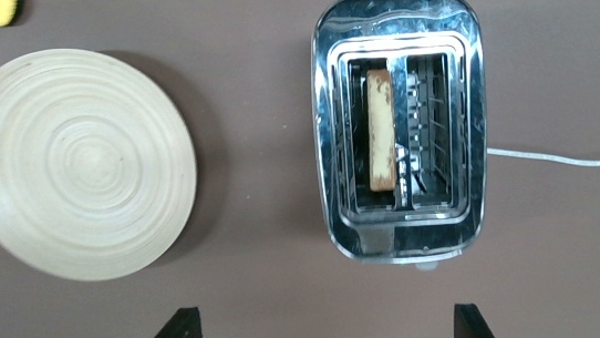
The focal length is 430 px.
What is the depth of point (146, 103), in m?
0.539
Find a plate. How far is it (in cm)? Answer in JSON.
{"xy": [100, 163], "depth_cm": 57.4}
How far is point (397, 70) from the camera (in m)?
0.378
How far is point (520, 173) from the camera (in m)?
0.572
